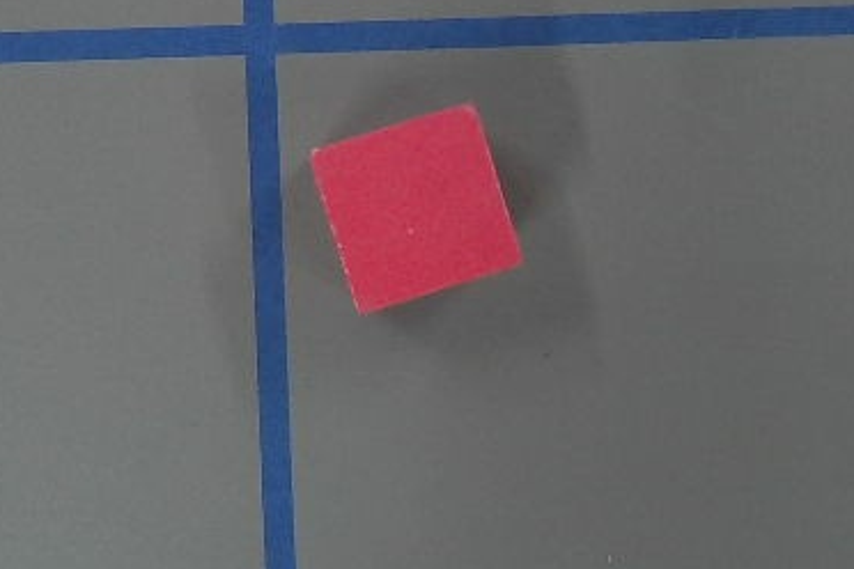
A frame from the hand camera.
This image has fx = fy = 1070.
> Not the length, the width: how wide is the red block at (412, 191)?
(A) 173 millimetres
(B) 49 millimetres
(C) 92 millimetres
B
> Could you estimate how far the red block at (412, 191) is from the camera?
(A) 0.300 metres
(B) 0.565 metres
A
